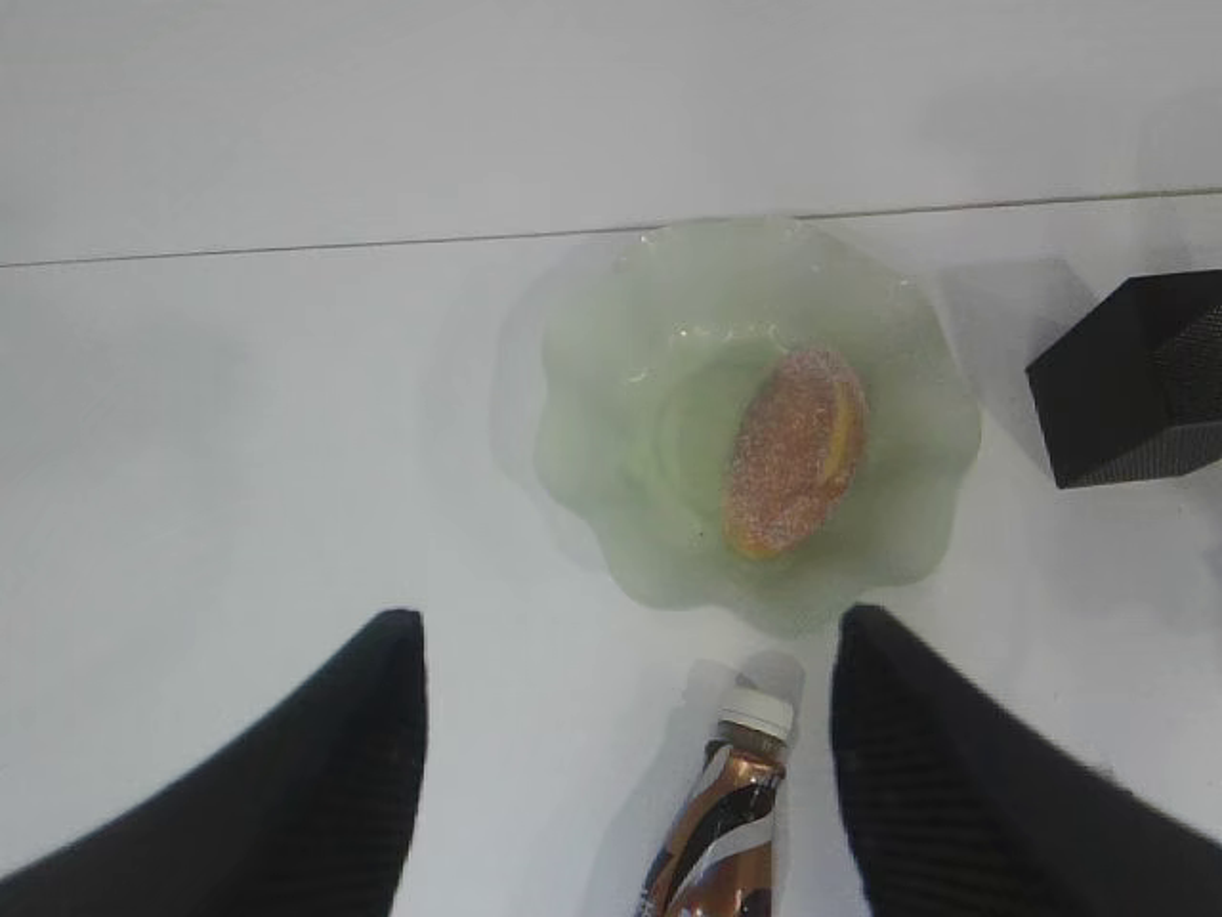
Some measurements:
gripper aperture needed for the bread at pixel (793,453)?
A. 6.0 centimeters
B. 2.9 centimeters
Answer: A
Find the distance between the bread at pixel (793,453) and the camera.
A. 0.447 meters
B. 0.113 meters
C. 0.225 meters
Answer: A
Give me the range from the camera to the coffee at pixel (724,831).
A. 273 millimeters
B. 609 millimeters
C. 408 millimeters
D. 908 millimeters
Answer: C
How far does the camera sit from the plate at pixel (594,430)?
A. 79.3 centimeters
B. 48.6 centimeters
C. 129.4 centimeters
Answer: B
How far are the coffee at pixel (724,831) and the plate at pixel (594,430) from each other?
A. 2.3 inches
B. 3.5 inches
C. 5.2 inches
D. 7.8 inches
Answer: D
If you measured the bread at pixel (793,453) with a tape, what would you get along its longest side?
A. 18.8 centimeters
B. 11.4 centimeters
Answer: B
